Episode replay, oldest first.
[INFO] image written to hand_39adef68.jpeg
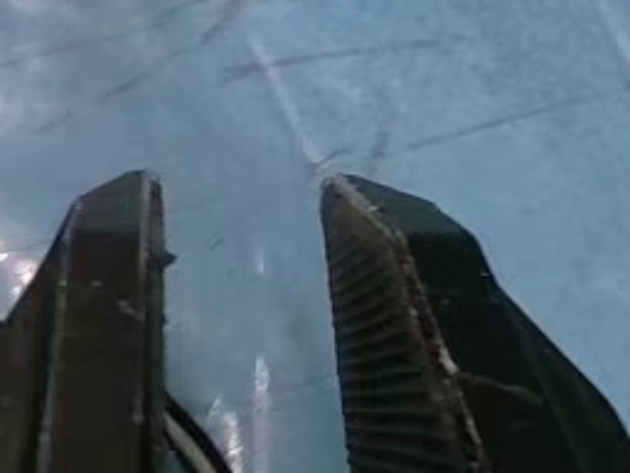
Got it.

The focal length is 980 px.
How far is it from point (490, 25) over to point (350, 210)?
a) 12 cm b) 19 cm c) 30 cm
a
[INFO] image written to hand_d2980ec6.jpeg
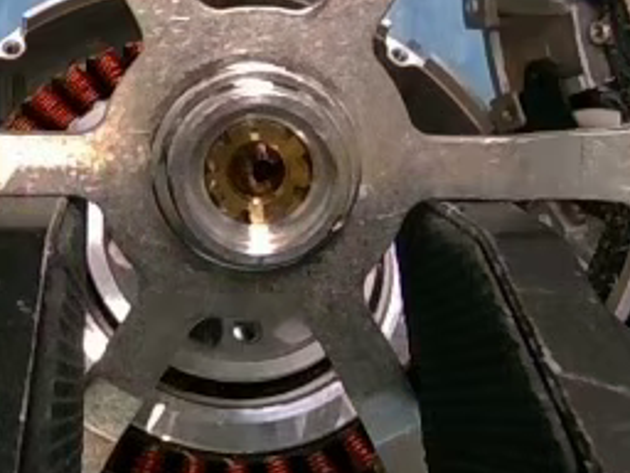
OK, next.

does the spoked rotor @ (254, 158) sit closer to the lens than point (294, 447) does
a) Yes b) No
a
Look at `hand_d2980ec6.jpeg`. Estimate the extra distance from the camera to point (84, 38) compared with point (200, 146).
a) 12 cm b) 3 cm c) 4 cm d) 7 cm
c
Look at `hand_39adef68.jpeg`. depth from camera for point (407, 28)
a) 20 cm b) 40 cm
a
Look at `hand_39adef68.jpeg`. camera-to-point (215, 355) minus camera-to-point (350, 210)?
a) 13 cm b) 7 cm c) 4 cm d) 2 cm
b
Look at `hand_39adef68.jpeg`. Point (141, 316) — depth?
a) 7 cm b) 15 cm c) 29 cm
a
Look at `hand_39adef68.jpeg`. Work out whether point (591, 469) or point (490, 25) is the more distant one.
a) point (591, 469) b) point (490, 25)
b
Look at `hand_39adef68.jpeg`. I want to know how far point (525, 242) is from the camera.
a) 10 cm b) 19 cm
b
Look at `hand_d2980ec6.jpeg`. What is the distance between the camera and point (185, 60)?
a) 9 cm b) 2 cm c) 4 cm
a
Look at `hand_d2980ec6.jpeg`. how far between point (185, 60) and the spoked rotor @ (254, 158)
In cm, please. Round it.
1 cm.
